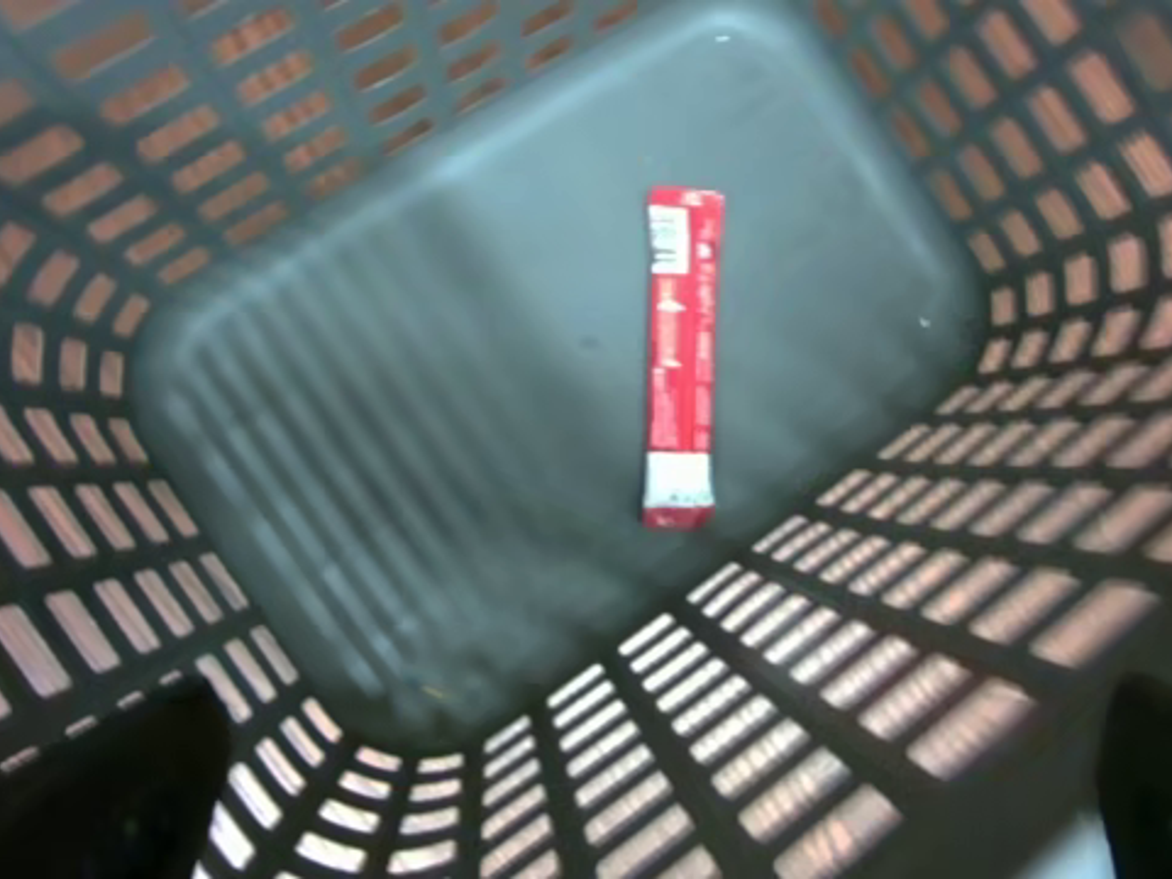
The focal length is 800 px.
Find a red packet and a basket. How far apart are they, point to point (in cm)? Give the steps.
Red packet: pixel (682, 208), depth ~ 37.6 cm
Basket: pixel (255, 260), depth ~ 33.9 cm
Difference in the image plane ~ 18.8 cm
Depth difference = 37.6 - 33.9 = 3.7 cm
Total distance = sqrt(difference in the image plane**2 + depth difference**2) = sqrt(18.8**2 + 3.7**2) = 19.2 cm
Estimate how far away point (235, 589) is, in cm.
32.1
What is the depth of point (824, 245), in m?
0.39
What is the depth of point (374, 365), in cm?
35.2
